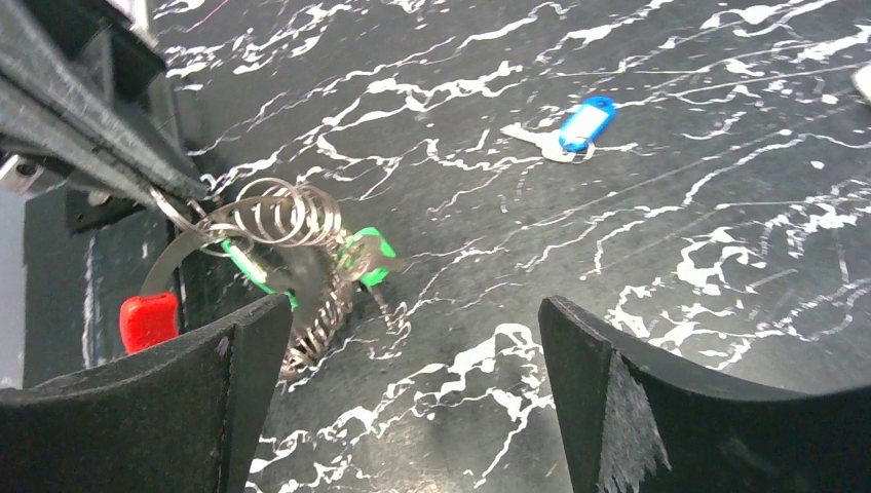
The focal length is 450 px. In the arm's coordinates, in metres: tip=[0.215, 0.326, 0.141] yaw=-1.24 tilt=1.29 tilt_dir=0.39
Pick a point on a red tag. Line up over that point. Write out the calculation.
Red tag: pixel (149, 329)
Where the gripper would land: (462, 364)
Offset right in the image ≈ -0.092 m
Offset up in the image ≈ -0.006 m (measured in the arm's xy plane; from this camera angle, the point appears above the landing spot)
Image right, in the arm's axes = (cos(yaw), sin(yaw)) = (cos(-1.24), sin(-1.24)) = (0.325, -0.946)
Image up, in the arm's axes = (-sin(yaw), cos(yaw)) = (0.946, 0.325)
Move = offset right × image right + offset up × image up = -0.092 × (0.325, -0.946) + (-0.006) × (0.946, 0.325) = (-0.036, 0.085) m
Goal = tip + move = (0.215, 0.326) + (-0.036, 0.085) = (0.179, 0.411) m
Distance to move = √((-0.036)² + 0.085²) = 0.092 m
Lined up to begin with (within 0.02 m)? 0.092 ≥ 0.02, so no
